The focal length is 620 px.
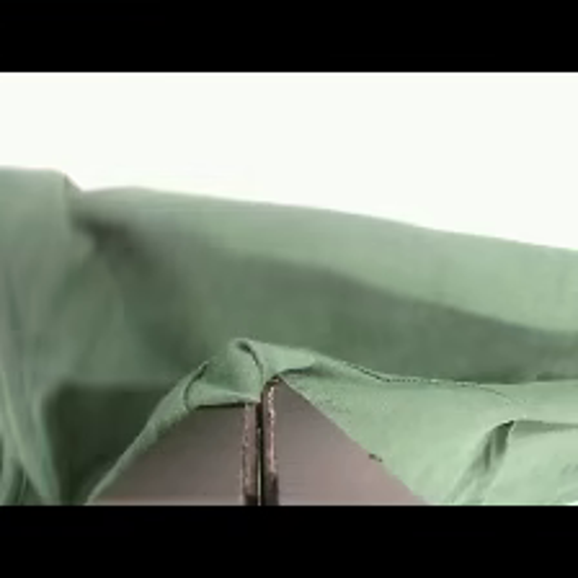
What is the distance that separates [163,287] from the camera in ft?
0.68

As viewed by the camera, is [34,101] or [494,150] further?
[494,150]

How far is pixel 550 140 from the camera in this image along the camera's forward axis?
28.6 centimetres

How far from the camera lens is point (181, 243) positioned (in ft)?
0.67

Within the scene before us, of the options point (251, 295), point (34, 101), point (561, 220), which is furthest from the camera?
point (561, 220)

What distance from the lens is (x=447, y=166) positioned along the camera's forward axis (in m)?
0.26

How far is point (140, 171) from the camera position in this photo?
0.19m

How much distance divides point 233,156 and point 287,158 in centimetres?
2.1

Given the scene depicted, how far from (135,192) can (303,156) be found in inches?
2.43

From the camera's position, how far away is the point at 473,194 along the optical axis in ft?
0.89

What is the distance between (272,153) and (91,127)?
0.204ft

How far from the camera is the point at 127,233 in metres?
0.20

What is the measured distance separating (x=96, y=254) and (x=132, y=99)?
0.05 metres

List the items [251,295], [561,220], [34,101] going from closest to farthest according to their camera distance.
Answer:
1. [34,101]
2. [251,295]
3. [561,220]

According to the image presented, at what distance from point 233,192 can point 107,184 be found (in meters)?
0.04

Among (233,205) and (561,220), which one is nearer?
(233,205)

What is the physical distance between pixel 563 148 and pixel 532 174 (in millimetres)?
22

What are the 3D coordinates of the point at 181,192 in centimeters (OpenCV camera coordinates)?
(-2.8, -3.4, 19.9)

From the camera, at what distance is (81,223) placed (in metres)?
0.19

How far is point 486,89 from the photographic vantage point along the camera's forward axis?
0.25m

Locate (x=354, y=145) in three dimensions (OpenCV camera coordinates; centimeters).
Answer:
(3.1, -5.6, 22.8)

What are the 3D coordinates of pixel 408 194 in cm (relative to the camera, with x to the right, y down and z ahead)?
(5.7, -4.2, 25.2)
